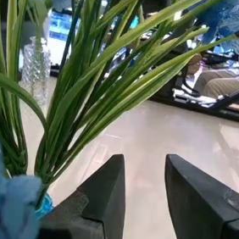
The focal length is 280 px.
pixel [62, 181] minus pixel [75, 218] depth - 326 millimeters
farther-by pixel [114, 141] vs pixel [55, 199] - 168 millimeters
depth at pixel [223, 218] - 60 millimeters
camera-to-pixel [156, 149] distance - 520 millimeters
